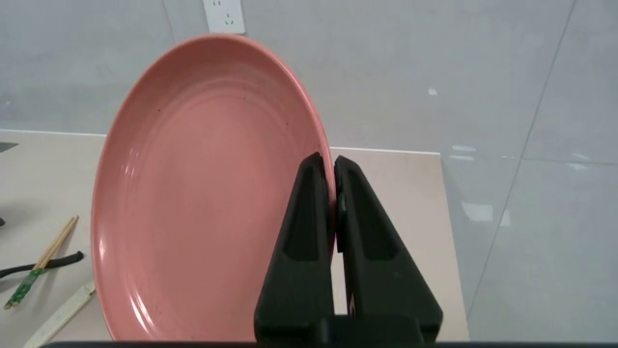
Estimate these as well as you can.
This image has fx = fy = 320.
depth of point <203, 283>: 160 mm.
point <590, 165> z distance from camera: 644 mm.
far object point <182, 98> vs point <160, 26>: Point <160, 26>.
range point <182, 98> to point <590, 165>: 807 mm.
